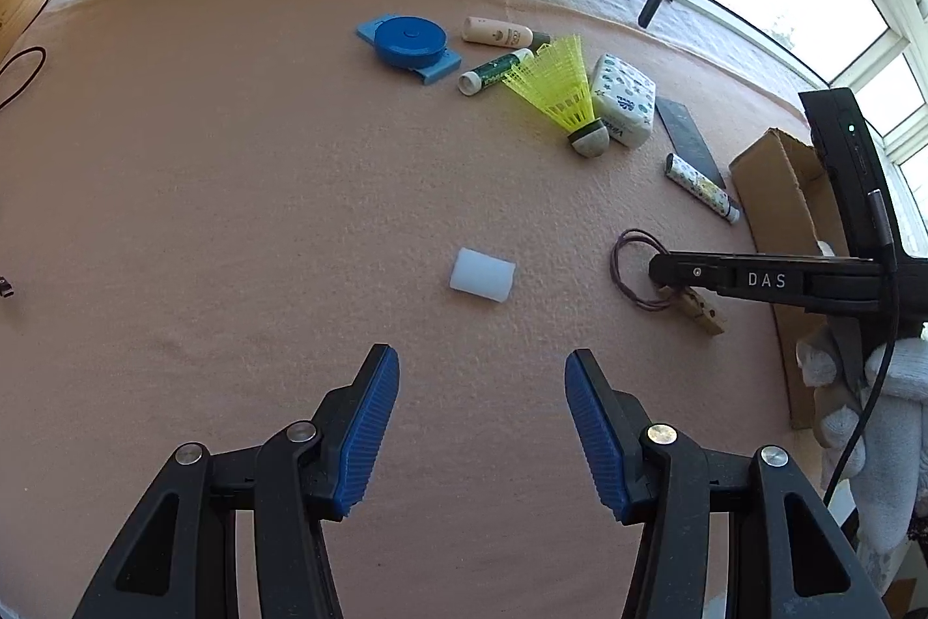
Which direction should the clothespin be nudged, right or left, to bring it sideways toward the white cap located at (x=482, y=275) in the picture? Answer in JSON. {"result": "left"}
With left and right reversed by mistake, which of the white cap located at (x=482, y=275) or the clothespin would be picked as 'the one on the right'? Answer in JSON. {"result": "the white cap"}
